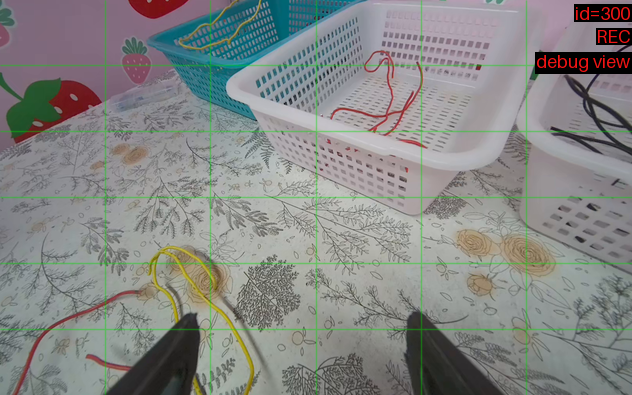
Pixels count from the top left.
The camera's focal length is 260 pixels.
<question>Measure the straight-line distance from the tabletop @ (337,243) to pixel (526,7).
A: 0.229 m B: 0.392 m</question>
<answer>B</answer>
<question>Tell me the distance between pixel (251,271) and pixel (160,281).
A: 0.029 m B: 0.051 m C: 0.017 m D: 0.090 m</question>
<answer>D</answer>
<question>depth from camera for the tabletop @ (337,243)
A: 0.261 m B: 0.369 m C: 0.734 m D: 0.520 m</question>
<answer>A</answer>
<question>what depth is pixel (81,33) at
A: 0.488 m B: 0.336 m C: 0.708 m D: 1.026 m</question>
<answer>A</answer>
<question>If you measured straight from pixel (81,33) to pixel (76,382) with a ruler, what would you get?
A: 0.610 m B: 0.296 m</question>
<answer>A</answer>
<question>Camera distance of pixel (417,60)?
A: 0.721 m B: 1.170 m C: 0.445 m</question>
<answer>C</answer>
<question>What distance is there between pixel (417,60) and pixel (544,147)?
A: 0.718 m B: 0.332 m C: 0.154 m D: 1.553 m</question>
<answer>B</answer>
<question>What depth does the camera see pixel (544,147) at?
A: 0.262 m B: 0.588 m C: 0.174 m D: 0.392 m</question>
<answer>C</answer>
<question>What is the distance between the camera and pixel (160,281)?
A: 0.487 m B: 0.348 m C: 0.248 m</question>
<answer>C</answer>
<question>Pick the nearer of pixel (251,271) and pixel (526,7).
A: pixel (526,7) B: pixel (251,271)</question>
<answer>B</answer>
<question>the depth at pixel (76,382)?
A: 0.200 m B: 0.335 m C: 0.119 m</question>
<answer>A</answer>
